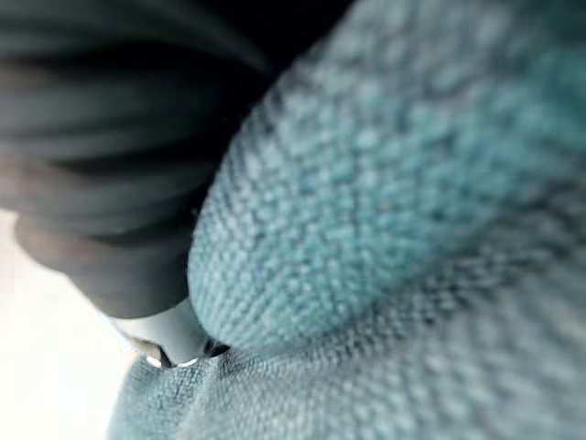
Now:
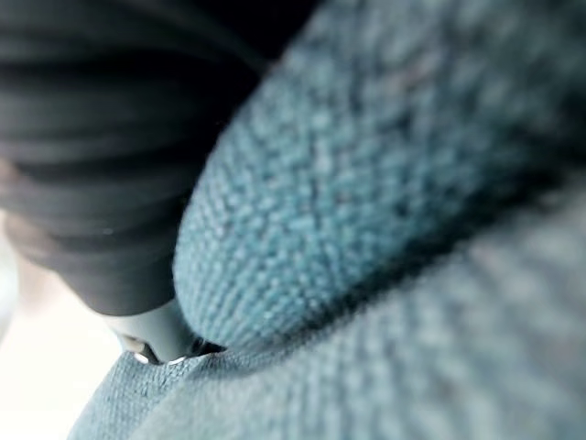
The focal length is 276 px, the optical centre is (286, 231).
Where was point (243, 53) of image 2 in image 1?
on the gripper
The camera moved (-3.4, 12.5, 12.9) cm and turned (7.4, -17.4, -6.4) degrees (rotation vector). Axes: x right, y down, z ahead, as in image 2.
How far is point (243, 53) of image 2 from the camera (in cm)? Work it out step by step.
Same point in image 1: it moves with the camera, so can't triangulate
Depth by eye ≈ 3.8 cm
